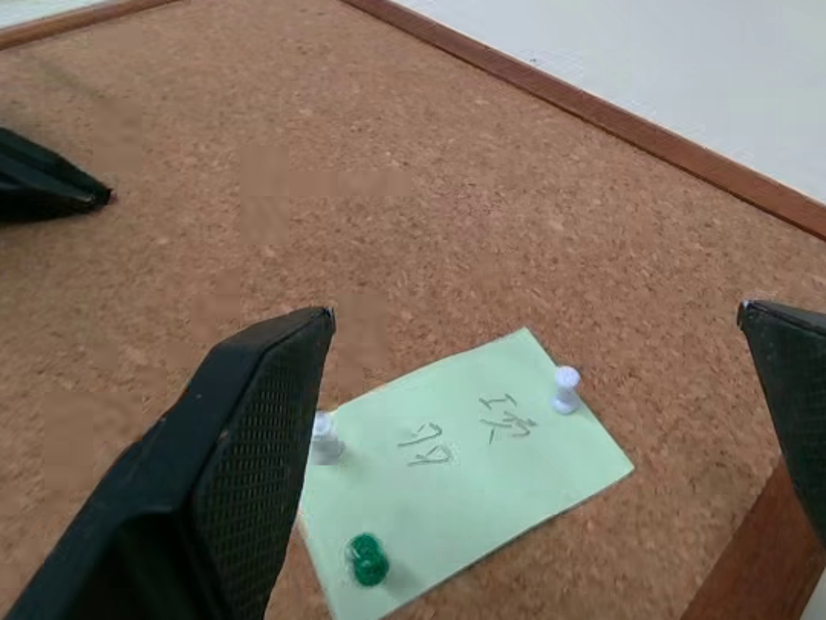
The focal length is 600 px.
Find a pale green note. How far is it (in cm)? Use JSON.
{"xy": [459, 460], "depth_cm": 14.6}
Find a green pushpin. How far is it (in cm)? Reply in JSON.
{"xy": [367, 559], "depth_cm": 12.1}
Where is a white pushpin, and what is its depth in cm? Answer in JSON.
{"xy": [568, 377], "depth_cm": 15.3}
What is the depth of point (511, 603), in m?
0.12
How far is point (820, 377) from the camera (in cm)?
8.0
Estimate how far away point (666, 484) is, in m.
0.15
